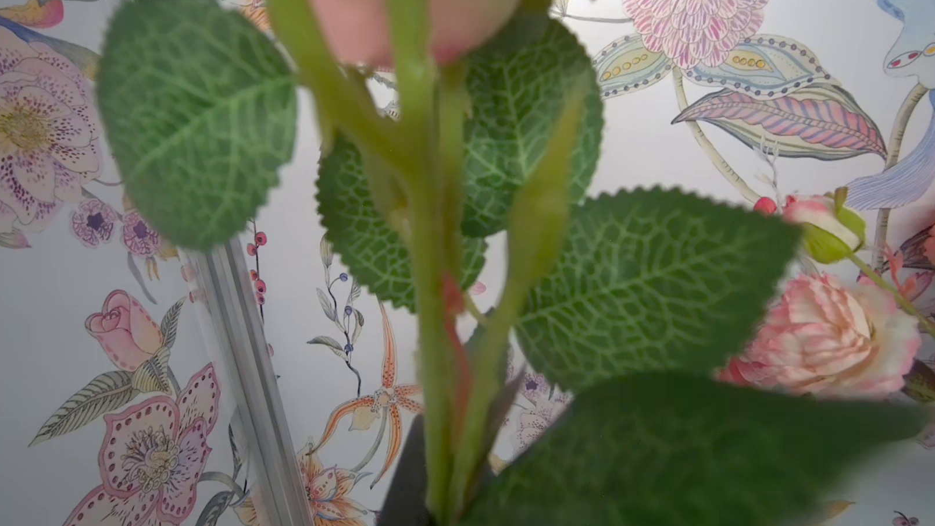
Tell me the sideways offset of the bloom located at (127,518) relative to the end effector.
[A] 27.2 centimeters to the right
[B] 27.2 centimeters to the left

[B] 27.2 centimeters to the left

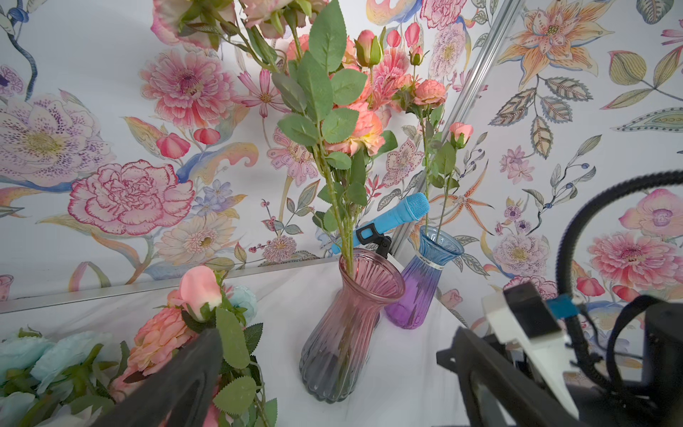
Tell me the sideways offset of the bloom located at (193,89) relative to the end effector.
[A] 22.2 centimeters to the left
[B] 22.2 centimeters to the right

[A] 22.2 centimeters to the left

